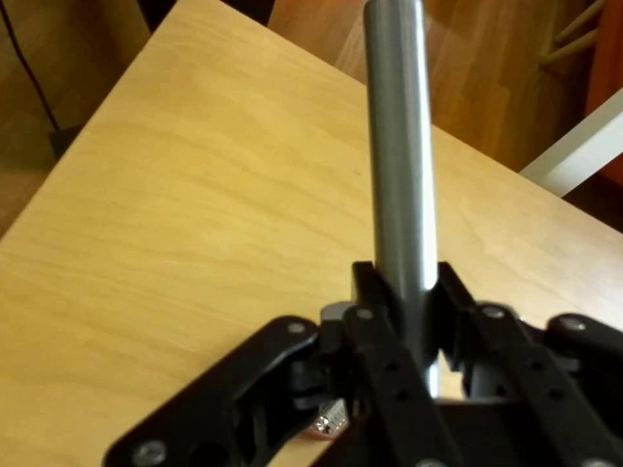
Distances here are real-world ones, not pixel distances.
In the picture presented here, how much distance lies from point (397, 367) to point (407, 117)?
0.08 meters

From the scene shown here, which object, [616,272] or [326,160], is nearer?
[326,160]

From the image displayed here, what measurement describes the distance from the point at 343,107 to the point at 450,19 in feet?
4.70

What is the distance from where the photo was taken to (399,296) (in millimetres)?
146

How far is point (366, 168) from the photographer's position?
1.152 feet

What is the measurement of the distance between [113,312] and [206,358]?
0.06 m

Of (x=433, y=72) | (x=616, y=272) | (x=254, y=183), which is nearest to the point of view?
(x=254, y=183)

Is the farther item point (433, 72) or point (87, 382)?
point (433, 72)

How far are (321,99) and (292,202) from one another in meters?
0.09

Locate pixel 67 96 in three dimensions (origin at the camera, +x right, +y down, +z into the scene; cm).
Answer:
(-53.6, -30.0, 105.7)

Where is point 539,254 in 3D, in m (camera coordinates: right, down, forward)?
(0.184, 0.017, 0.381)

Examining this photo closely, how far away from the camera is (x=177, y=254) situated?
284mm

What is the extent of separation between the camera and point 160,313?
0.27m

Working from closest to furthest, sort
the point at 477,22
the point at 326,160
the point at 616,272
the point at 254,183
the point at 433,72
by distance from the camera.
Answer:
the point at 254,183
the point at 326,160
the point at 616,272
the point at 433,72
the point at 477,22

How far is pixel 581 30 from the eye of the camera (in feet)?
5.64

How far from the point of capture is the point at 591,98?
1.29 m

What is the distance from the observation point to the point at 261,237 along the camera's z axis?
12.04 inches

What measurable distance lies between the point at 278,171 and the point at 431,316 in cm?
20.1

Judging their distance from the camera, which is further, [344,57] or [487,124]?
[487,124]

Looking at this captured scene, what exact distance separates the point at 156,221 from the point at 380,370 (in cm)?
22.1

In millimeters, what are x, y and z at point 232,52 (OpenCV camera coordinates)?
(-57, -131, 347)

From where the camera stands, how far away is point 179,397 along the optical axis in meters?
0.10

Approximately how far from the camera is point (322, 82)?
0.36 m
